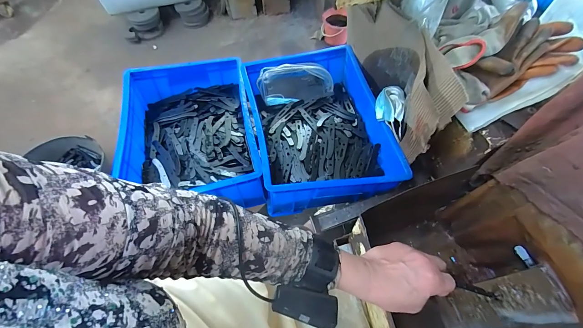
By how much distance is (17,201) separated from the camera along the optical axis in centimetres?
16.2

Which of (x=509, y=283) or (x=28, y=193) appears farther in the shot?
(x=509, y=283)

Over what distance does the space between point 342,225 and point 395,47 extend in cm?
38.6

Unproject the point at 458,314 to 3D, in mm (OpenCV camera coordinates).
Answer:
(291, 262, 474)

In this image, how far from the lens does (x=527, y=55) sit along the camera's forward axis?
447 millimetres

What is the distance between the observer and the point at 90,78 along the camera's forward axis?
6.148 ft

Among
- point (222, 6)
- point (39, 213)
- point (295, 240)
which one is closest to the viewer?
point (39, 213)

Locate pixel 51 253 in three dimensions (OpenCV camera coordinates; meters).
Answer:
(-0.153, 0.057, 0.174)

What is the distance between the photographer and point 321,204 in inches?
25.19

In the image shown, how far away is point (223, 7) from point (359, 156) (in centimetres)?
192.1

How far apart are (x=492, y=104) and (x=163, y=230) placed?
52.5cm

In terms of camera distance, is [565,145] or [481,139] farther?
[481,139]

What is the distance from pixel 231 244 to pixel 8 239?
16.4 cm

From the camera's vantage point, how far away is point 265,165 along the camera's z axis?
56.6 cm

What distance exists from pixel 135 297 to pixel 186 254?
59 millimetres

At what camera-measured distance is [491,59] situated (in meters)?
0.441

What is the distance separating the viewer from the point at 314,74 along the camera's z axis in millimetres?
753

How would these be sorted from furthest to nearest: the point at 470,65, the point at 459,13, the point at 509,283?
the point at 459,13 > the point at 470,65 > the point at 509,283

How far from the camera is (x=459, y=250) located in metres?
0.586

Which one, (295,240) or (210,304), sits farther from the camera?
(210,304)

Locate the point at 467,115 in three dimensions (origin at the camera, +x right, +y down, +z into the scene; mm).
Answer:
(297, -81, 459)

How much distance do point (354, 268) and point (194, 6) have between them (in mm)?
2180

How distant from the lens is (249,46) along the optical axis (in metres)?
2.026
